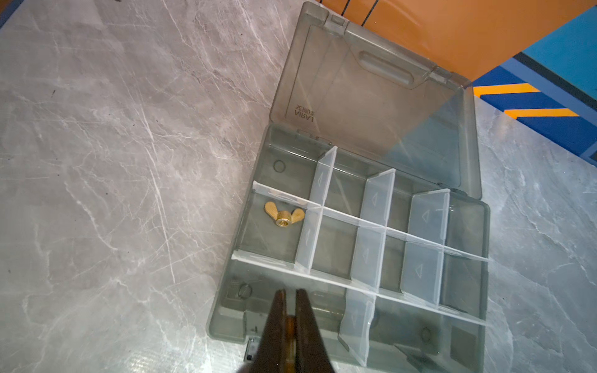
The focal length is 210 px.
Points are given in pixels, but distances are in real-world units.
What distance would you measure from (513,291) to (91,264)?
549mm

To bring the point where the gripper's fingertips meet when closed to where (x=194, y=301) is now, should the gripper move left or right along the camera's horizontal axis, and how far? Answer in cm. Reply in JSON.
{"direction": "left", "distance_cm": 10.2}

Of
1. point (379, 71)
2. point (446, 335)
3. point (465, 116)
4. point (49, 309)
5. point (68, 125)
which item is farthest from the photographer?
point (465, 116)

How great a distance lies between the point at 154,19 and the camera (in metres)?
0.263

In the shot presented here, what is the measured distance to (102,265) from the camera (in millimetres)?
212

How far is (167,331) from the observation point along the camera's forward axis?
0.215 metres

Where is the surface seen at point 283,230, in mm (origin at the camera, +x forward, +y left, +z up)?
(252, 9, -54)

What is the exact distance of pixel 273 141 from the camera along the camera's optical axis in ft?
0.850

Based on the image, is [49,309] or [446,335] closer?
[49,309]

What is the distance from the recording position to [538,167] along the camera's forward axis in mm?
367

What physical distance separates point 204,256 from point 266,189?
0.101 metres

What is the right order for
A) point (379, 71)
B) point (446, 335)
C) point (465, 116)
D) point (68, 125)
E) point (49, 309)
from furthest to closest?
point (465, 116)
point (379, 71)
point (446, 335)
point (68, 125)
point (49, 309)

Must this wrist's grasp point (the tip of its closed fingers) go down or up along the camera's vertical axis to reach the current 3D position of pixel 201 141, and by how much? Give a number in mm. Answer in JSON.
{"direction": "up", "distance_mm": 97}

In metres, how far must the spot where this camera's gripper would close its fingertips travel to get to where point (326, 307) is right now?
0.181

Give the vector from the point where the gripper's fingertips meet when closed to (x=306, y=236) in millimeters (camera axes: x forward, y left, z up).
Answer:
(136, -18, -4)

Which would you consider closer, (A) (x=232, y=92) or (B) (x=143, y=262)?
(B) (x=143, y=262)

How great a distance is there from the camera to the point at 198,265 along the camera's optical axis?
0.230m

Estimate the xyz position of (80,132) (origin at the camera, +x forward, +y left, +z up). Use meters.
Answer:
(0.226, 0.228, 0.051)

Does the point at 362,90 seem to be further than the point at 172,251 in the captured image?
Yes

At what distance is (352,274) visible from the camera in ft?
0.833

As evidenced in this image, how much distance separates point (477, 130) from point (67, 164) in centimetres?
56.9

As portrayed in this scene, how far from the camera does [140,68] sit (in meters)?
0.250

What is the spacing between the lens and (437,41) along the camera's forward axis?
313 millimetres

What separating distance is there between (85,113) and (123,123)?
0.125ft

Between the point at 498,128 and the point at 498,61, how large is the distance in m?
0.112

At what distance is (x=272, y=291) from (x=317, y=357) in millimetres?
193

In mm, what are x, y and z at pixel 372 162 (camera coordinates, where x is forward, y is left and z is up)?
(243, -95, 22)
